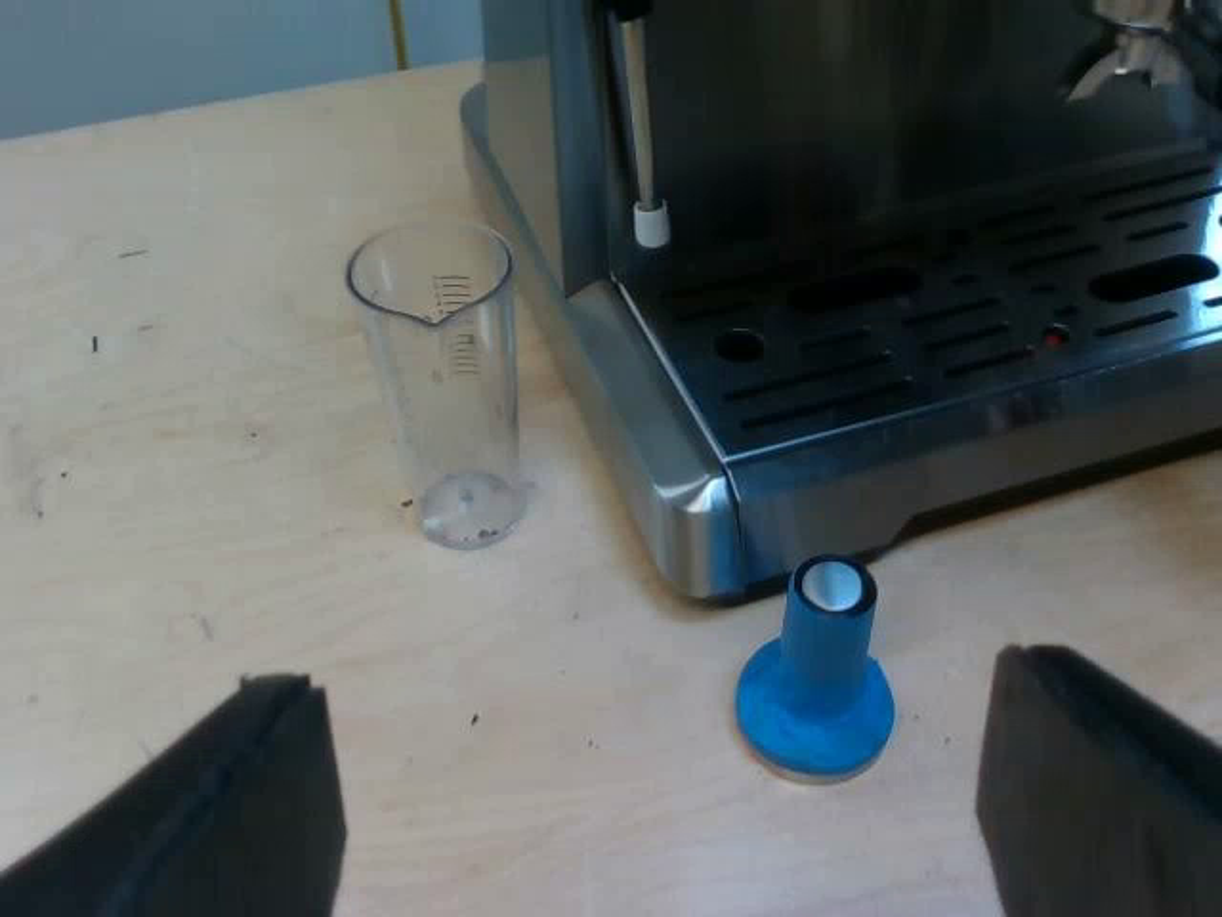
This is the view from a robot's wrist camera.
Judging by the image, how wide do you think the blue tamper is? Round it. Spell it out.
Four centimetres.

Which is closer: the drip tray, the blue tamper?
The blue tamper.

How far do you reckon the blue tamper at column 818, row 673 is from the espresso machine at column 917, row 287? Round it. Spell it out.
Nineteen centimetres.

